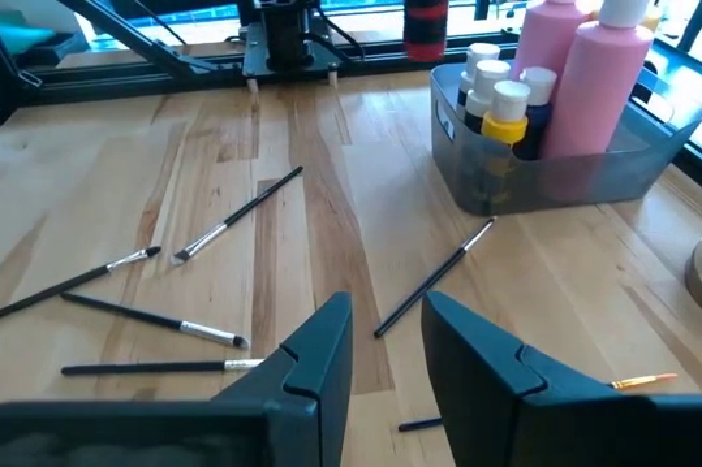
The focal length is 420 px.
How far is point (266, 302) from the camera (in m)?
0.304
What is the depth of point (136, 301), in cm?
30.8
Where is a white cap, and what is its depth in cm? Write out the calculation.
Position in the image: (537, 77)
Edge pixels: (530, 104), (541, 68)
Apparent size = sqrt((541 - 530)^2 + (104 - 68)^2) = 38 px
Actual size: about 2.9 cm
Depth = focal length * actual size / apparent size = 420 * 2.9 / 38 = 32.1 cm
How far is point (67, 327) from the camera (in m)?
0.292
